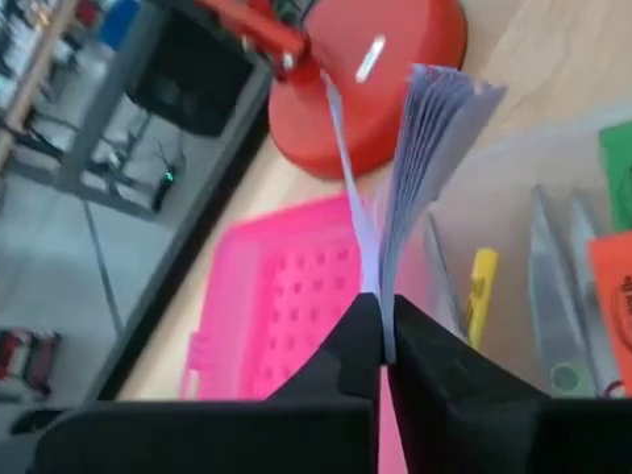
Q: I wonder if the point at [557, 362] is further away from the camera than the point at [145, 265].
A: No.
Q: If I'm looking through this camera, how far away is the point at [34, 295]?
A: Along the camera's viewing axis, the point at [34, 295] is 147.1 in out.
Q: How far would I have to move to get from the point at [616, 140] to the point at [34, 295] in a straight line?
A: The 3D distance between the point at [616, 140] and the point at [34, 295] comes to 173.1 in.
